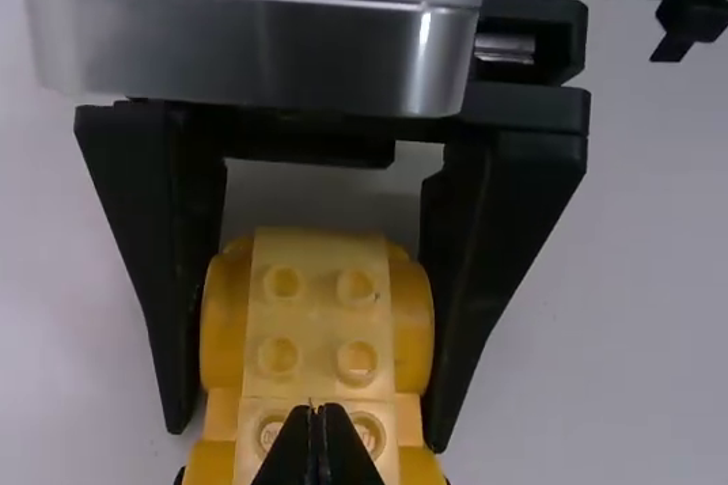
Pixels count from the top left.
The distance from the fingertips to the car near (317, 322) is 3 centimeters.
